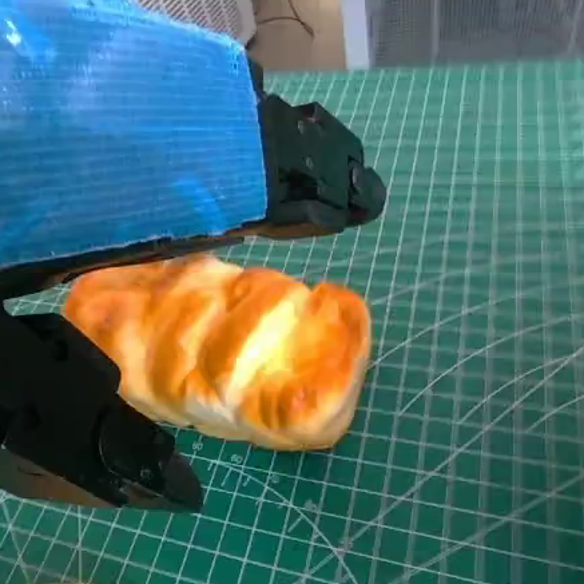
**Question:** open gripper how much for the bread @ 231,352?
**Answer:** 0.056 m

